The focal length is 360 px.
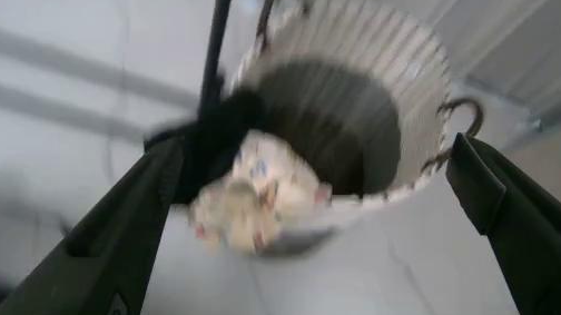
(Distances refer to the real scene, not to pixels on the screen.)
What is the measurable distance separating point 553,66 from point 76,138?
4.911 feet

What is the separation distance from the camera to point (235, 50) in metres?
1.02

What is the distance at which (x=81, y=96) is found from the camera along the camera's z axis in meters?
0.83

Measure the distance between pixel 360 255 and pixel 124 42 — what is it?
795 millimetres

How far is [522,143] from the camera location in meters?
1.30

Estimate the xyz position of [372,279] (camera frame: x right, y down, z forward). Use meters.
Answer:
(0.224, 0.300, 0.882)

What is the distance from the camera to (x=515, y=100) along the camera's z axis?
1373 millimetres

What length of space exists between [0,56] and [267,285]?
776 millimetres

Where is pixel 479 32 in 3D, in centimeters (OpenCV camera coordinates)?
(66.2, -41.6, 118.2)

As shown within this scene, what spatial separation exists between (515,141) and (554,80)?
0.875 ft

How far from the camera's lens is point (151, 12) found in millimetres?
975

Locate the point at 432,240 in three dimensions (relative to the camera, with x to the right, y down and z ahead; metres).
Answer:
(0.416, 0.229, 0.983)

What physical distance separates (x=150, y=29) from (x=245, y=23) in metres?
0.27

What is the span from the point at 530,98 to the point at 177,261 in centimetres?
140.5

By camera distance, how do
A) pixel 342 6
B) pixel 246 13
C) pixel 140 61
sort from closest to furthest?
1. pixel 342 6
2. pixel 140 61
3. pixel 246 13

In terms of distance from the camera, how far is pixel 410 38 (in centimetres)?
69.0

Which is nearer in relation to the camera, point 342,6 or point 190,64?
point 342,6

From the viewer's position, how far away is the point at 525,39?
3.782 feet

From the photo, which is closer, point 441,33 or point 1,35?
point 1,35

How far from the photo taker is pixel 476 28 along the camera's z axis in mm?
1172

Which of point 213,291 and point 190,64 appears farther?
point 190,64

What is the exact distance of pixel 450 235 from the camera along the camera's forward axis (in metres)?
1.01

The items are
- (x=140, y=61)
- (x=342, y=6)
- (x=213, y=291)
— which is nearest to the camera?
(x=342, y=6)
